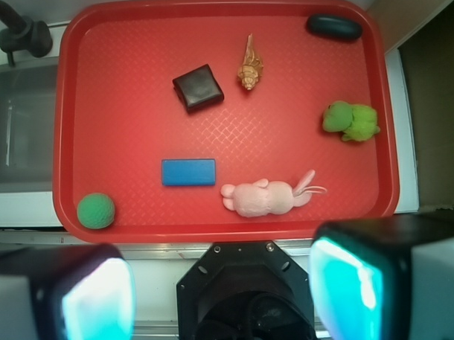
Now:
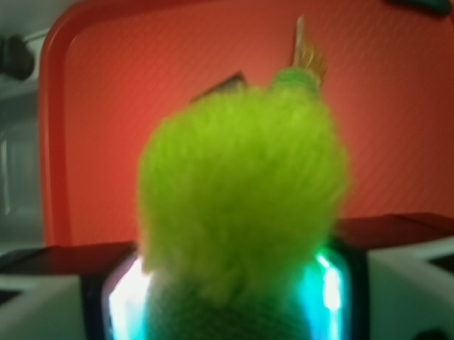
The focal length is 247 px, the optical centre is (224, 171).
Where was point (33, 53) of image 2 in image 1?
[52, 36]
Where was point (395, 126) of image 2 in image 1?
[308, 109]
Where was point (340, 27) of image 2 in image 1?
[276, 43]
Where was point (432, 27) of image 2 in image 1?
[339, 46]
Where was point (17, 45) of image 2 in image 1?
[43, 28]
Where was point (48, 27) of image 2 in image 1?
[67, 19]
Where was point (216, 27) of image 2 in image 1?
[194, 35]
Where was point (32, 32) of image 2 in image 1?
[52, 21]
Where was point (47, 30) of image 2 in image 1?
[66, 21]
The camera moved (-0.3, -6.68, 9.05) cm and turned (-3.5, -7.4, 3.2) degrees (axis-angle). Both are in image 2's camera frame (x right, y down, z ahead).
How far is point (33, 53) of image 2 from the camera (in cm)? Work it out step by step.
In image 1: (52, 36)
Lens distortion: too large to triangulate
Depth by eye ≈ 23.9 cm
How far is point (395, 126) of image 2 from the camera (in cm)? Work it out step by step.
In image 1: (308, 109)
Lens distortion: too large to triangulate
Depth by eye ≈ 19.6 cm
